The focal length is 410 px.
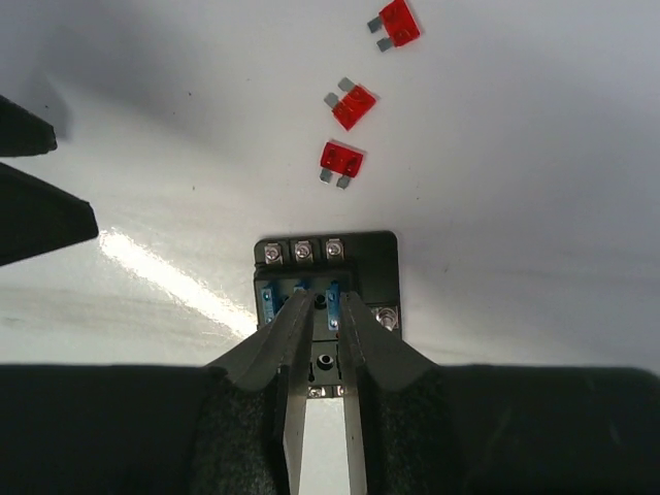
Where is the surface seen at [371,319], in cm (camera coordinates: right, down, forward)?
(1.1, 1.9, 11.1)

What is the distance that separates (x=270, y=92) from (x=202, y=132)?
0.039m

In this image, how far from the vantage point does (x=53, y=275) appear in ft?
0.708

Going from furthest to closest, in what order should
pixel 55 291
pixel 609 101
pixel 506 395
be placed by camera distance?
pixel 55 291 → pixel 609 101 → pixel 506 395

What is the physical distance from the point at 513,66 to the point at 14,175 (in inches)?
7.71

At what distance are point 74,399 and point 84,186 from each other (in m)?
0.210

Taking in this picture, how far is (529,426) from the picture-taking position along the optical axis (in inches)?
1.21

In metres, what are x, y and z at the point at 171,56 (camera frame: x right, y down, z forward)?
(-0.077, -0.093, 0.192)

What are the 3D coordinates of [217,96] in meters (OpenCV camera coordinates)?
(-0.056, -0.074, 0.194)

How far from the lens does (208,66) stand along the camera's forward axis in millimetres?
192

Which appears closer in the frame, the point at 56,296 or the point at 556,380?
the point at 556,380

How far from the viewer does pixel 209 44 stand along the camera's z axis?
0.622 feet

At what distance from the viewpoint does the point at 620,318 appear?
0.657ft

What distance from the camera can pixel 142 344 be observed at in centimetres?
22.0

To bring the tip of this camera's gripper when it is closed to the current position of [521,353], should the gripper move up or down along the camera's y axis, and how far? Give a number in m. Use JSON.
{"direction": "down", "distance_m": 0.035}

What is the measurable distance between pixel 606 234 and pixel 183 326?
0.219m

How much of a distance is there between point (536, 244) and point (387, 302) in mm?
78

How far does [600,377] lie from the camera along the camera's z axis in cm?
3.4

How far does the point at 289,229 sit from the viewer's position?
0.203 m

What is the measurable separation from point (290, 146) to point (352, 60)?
4.9 centimetres

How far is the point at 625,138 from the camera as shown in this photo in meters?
0.185

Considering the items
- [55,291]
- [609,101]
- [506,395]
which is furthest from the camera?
[55,291]

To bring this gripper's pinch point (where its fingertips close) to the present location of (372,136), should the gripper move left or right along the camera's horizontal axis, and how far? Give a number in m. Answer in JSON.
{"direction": "right", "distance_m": 0.025}

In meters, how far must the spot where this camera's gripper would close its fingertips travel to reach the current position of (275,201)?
0.071

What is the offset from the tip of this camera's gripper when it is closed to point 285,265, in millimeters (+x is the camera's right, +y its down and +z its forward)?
(-18, -10, 50)

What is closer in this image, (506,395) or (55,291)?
(506,395)

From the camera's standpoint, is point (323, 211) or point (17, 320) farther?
point (17, 320)
